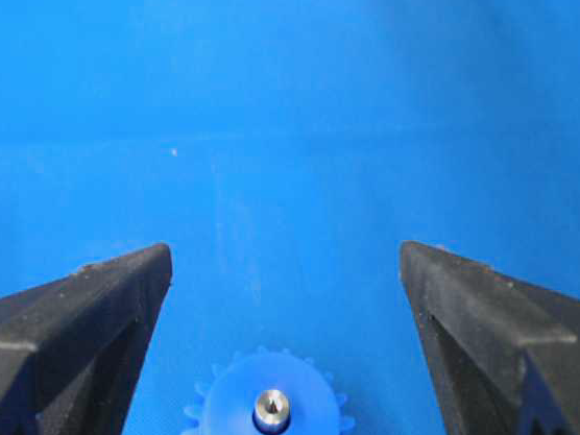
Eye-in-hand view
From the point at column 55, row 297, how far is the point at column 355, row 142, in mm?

Estimated: 277mm.

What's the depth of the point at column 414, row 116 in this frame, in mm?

Somewhere near 381mm.

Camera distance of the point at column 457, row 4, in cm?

About 44.3cm from the camera.

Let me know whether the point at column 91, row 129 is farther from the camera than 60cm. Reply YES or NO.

NO

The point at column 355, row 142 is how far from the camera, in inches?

14.4in from the camera.

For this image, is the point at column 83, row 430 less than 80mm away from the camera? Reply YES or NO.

NO

